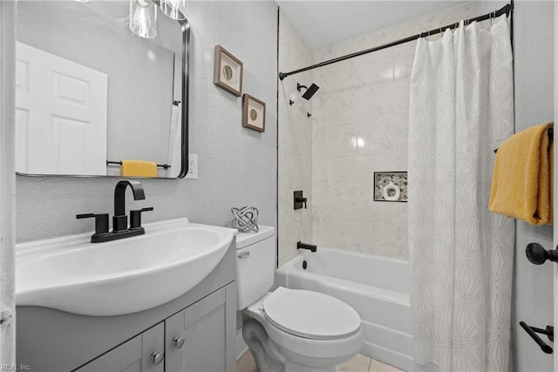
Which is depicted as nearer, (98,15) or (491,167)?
(98,15)

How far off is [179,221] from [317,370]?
0.96 m

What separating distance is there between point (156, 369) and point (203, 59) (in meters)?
1.32

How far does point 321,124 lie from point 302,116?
0.26 m

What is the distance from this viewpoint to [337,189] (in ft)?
7.63

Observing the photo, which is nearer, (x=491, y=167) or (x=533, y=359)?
(x=533, y=359)

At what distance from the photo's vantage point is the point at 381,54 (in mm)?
2098

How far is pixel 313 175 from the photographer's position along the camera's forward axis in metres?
2.47

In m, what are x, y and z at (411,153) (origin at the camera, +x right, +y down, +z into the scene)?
(0.75, -0.18, 1.32)

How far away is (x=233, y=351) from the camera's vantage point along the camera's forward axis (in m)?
0.93

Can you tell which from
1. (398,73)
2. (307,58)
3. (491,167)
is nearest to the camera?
(491,167)

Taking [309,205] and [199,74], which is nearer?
[199,74]

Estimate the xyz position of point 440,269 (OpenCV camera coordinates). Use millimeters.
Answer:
(826, 427, 1183)

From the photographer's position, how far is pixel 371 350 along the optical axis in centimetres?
146

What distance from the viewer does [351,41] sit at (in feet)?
7.52

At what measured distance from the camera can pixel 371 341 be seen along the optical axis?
4.80ft

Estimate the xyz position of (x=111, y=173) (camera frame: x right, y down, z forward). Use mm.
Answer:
(-633, -46, 873)

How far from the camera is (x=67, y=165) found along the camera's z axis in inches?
29.9

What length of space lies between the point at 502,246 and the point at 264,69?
174cm

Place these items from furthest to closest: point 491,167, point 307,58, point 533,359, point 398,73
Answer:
point 307,58 → point 398,73 → point 491,167 → point 533,359

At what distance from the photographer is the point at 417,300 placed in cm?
126

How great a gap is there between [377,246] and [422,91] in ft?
4.47

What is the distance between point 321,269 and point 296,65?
195 centimetres
